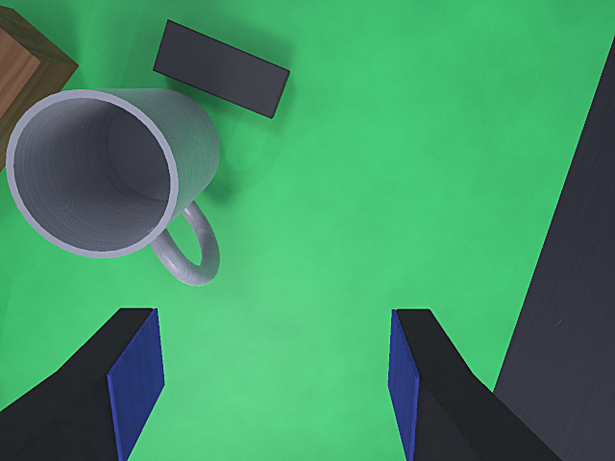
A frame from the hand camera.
Where along the depth axis is the spot at pixel 76,35, counting from the camera?
Answer:
Around 26.7 centimeters.
which is deeper the spot at pixel 543,360 or the mug located at 117,174
Answer:
The spot at pixel 543,360.
Depth reading at the spot at pixel 362,229?
Answer:
Around 30.0 centimeters.
whats closer to the camera the spot at pixel 272,387 or the box located at 220,69
Answer:
The box located at 220,69.
